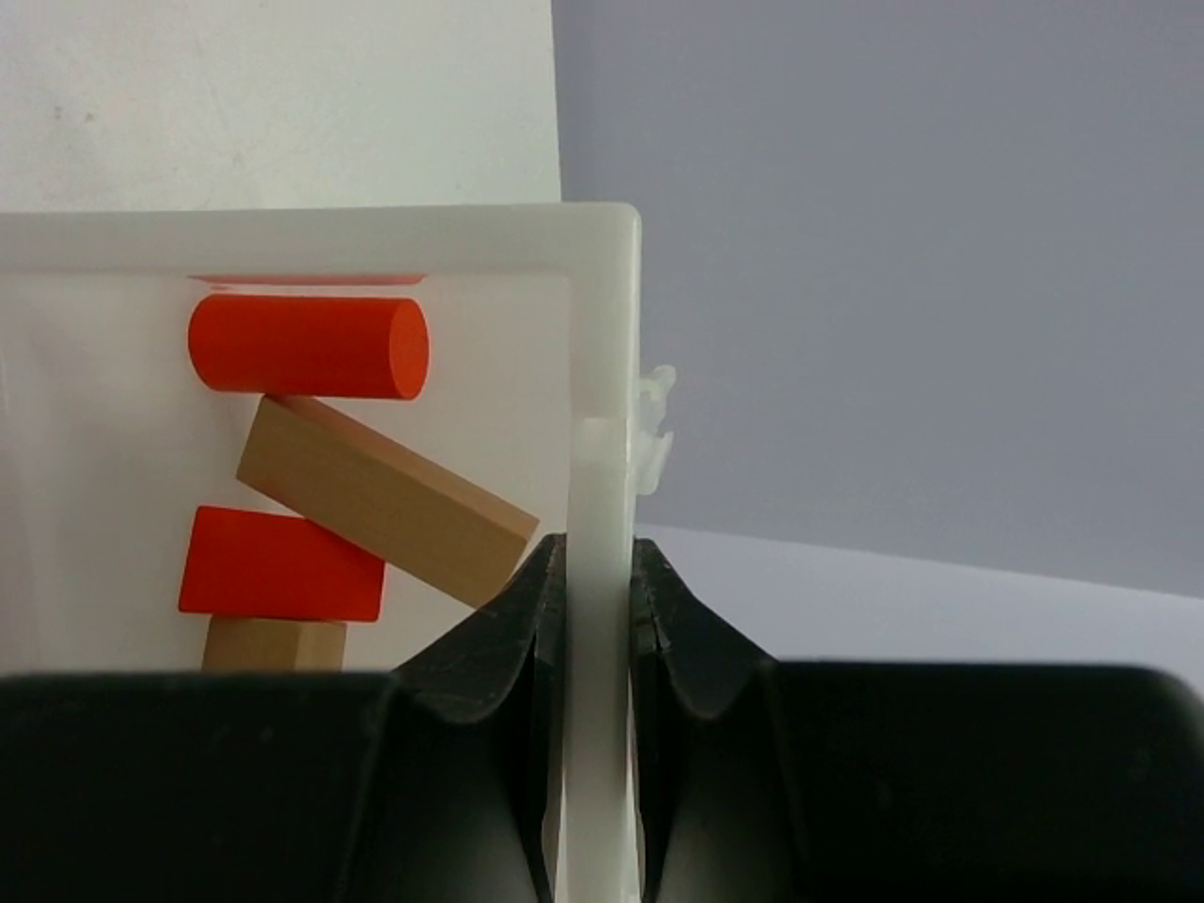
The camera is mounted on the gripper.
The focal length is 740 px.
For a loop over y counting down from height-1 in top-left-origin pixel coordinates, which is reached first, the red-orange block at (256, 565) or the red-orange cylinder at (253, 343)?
the red-orange block
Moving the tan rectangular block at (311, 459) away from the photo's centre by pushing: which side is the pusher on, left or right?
right
